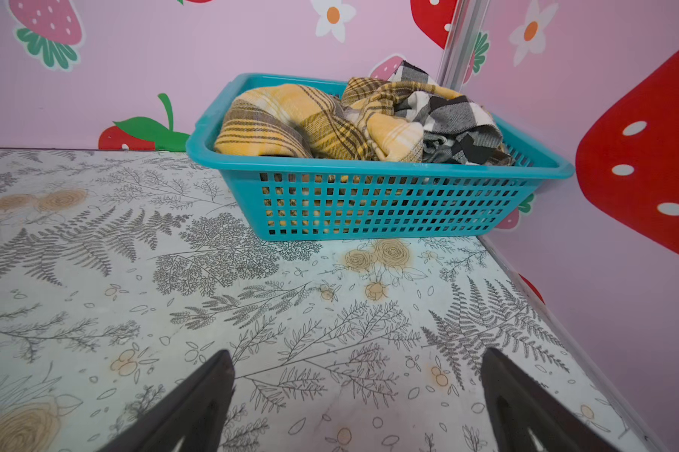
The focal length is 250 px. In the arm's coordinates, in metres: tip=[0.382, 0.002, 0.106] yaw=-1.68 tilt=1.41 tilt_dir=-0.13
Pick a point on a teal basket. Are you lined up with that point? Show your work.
Teal basket: pixel (390, 211)
Spot straight below the gripper: (334, 451)
Error right in the picture ≈ 0.044 m
Error up in the picture ≈ 0.169 m
Picture right, in the arm's axes = (cos(yaw), sin(yaw)) = (cos(-1.68), sin(-1.68)) = (-0.109, -0.994)
Picture up, in the arm's axes = (-sin(yaw), cos(yaw)) = (0.994, -0.109)
Move = error right × picture right + error up × picture up = 0.044 × (-0.109, -0.994) + 0.169 × (0.994, -0.109) = (0.163, -0.062) m
Goal = tip + move = (0.382, 0.002) + (0.163, -0.062) = (0.545, -0.060) m
Length of the move = √(0.163² + (-0.062)²) = 0.174 m
Lined up (within 0.02 m)? 0.174 ≥ 0.02, so no
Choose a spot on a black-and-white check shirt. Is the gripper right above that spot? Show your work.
Black-and-white check shirt: pixel (450, 117)
Spot straight below the gripper: (334, 451)
Error right in the picture ≈ 0.089 m
Error up in the picture ≈ 0.204 m
Picture right, in the arm's axes = (cos(yaw), sin(yaw)) = (cos(-1.68), sin(-1.68)) = (-0.109, -0.994)
Picture up, in the arm's axes = (-sin(yaw), cos(yaw)) = (0.994, -0.109)
Move = error right × picture right + error up × picture up = 0.089 × (-0.109, -0.994) + 0.204 × (0.994, -0.109) = (0.193, -0.111) m
Goal = tip + move = (0.382, 0.002) + (0.193, -0.111) = (0.575, -0.109) m
Length of the move = √(0.193² + (-0.111)²) = 0.223 m
Lined up (within 0.02 m)? 0.223 ≥ 0.02, so no
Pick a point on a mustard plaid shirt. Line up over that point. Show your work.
Mustard plaid shirt: pixel (297, 125)
Spot straight below the gripper: (334, 451)
Error right in the picture ≈ -0.055 m
Error up in the picture ≈ 0.198 m
Picture right, in the arm's axes = (cos(yaw), sin(yaw)) = (cos(-1.68), sin(-1.68)) = (-0.109, -0.994)
Picture up, in the arm's axes = (-sin(yaw), cos(yaw)) = (0.994, -0.109)
Move = error right × picture right + error up × picture up = -0.055 × (-0.109, -0.994) + 0.198 × (0.994, -0.109) = (0.203, 0.033) m
Goal = tip + move = (0.382, 0.002) + (0.203, 0.033) = (0.585, 0.035) m
Length of the move = √(0.203² + 0.033²) = 0.206 m
Already lined up (within 0.02 m)? 0.206 ≥ 0.02, so no
